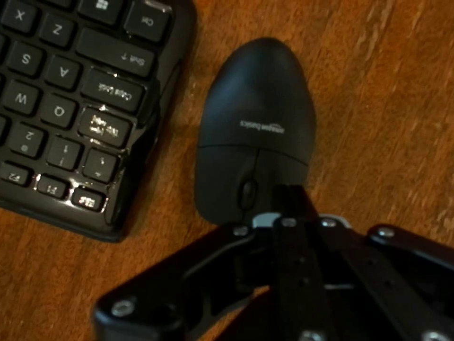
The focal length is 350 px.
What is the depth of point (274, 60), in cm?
17.6
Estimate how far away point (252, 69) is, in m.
0.174
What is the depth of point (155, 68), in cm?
17.9
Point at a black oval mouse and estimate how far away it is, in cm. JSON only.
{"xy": [257, 104], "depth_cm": 16.9}
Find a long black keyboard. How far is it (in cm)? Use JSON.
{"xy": [28, 95], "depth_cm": 17.1}
